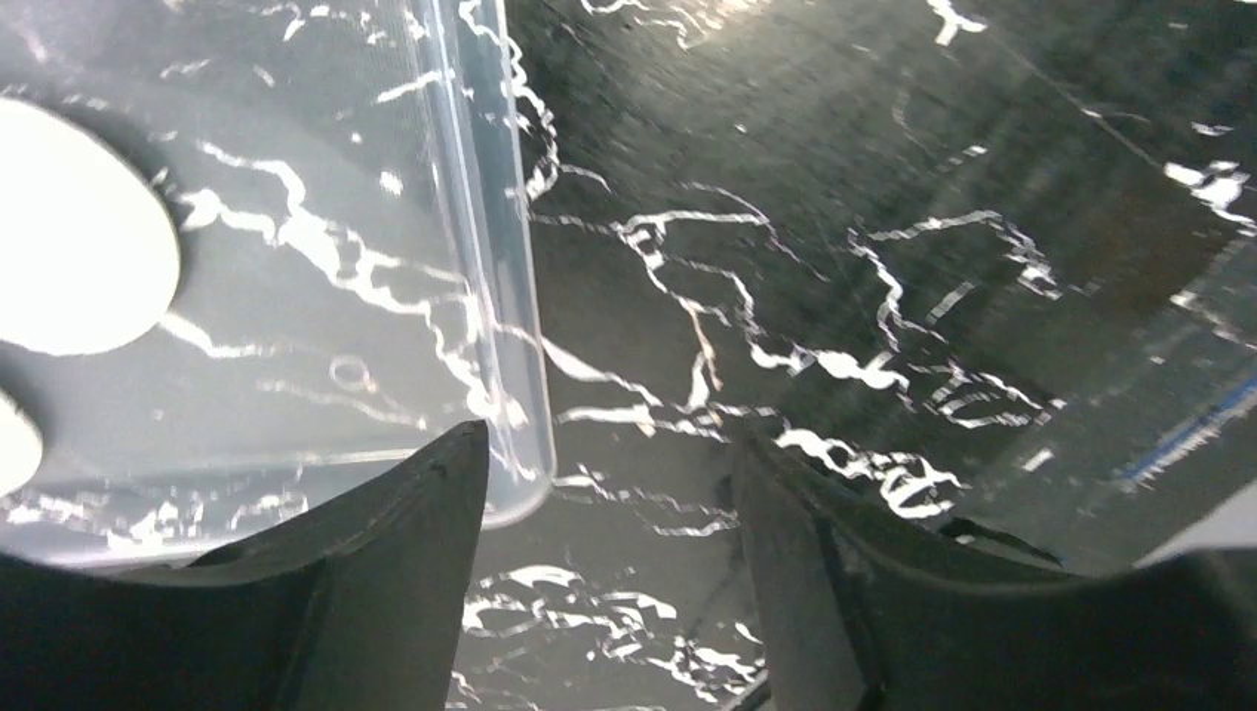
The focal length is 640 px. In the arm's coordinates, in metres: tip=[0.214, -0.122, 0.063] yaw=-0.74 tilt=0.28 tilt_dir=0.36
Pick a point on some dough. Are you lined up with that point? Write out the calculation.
Dough: pixel (89, 245)
Going straight down, the gripper lands at: (586, 325)
Error right in the image ≈ -0.117 m
Error up in the image ≈ 0.036 m
Image right, in the arm's axes = (cos(yaw), sin(yaw)) = (cos(-0.74), sin(-0.74)) = (0.738, -0.674)
Image up, in the arm's axes = (-sin(yaw), cos(yaw)) = (0.674, 0.738)
Move = error right × image right + error up × image up = -0.117 × (0.738, -0.674) + 0.036 × (0.674, 0.738) = (-0.062, 0.105) m
Target = tip + move = (0.214, -0.122) + (-0.062, 0.105) = (0.152, -0.017) m
Distance to move = √((-0.062)² + 0.105²) = 0.122 m
Lined up (within 0.02 m)? 0.122 ≥ 0.02, so no
